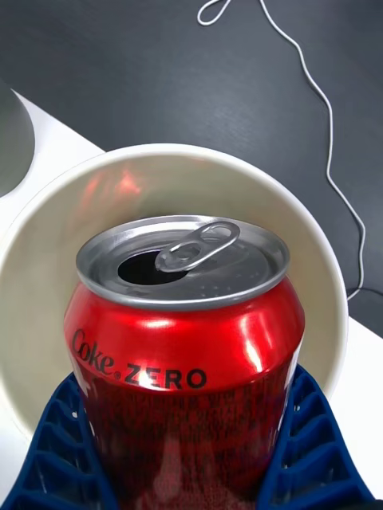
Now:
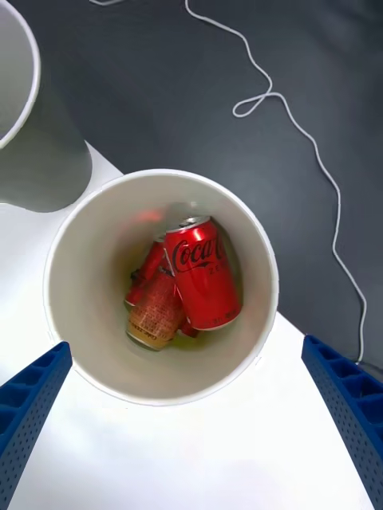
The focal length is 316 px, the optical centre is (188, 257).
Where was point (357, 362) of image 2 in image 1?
[357, 290]
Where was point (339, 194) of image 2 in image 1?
[330, 109]
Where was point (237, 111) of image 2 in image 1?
[202, 18]
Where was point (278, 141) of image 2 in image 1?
[256, 51]
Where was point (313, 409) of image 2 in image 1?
[348, 383]
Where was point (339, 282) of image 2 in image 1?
[336, 210]
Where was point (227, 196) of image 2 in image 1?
[252, 179]
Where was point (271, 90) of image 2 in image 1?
out of view
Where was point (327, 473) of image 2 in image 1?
[365, 443]
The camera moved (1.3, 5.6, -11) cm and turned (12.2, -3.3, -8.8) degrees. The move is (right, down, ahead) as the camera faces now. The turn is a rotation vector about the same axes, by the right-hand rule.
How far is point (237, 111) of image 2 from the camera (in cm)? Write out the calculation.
In image 1: (202, 18)
Lens distortion: too large to triangulate
Estimated depth ≈ 130.2 cm
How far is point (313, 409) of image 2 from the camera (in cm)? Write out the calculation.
In image 1: (348, 383)
Lens distortion: small
Corrected for the turn = (348, 383) rotated by (-12.2, 3.3, 8.8) degrees = (364, 505)
Parallax in y = 505 - 409 = 96 px
Pixels from centre = 505 - 257 = 248 px
Depth = (focal length * move down - pixels from centre * move ahead) / parallax = (316 * 5.6 - 248 * (-11)) / 96 = (1769.6 - (-2728)) / 96 = 4497.6 / 96 = 46.9 cm
